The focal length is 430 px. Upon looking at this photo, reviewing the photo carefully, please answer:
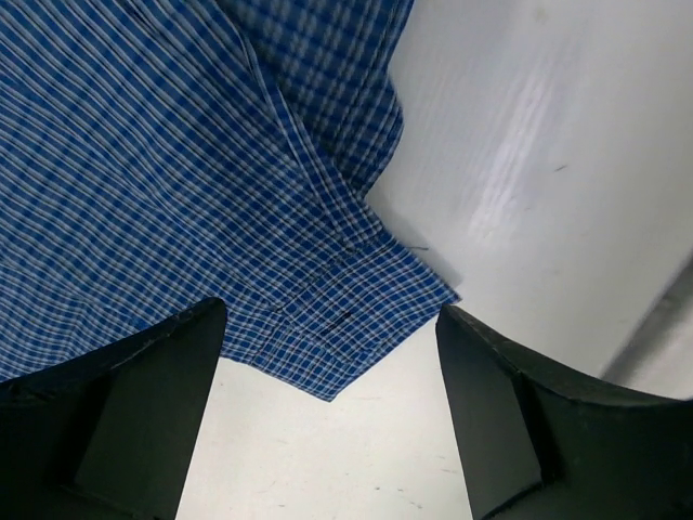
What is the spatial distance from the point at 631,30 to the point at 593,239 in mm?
83

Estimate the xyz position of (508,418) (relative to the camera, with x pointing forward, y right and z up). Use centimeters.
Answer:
(8.4, 3.2, -3.1)

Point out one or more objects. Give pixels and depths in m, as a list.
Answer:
- shirt (325, 336): 0.212 m

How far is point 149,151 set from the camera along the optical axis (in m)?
0.162

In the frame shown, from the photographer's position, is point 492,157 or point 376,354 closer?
point 492,157

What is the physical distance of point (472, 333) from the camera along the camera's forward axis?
11.0cm

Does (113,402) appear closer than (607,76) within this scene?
Yes

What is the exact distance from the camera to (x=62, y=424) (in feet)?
0.217

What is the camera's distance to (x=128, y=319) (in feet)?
0.674

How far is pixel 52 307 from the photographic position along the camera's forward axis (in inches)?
8.10

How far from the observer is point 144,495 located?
0.306ft

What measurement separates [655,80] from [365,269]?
13.3cm

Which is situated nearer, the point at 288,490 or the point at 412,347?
the point at 412,347

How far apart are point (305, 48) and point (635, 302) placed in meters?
0.191

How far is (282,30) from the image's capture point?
14.4 centimetres

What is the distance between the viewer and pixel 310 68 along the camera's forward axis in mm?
151

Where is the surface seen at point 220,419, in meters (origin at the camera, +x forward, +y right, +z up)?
(0.257, -0.077, -0.095)

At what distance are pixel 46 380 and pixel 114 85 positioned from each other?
0.117 meters
